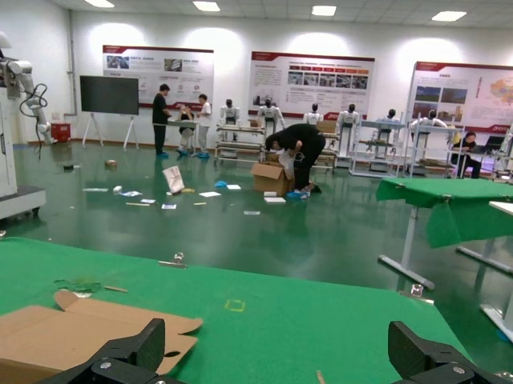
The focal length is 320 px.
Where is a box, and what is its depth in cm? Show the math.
Position in the image: (269, 178)
Endpoints: (254, 178), (288, 178)
Span in pixels = 288 - 254 = 34 px
Physical span ~ 50.5 cm
Depth = focal length * physical span / span in pixels = 320 * 50.5 / 34 = 475.3 cm
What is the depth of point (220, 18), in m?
6.237
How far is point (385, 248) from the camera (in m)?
2.995
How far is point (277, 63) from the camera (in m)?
6.360
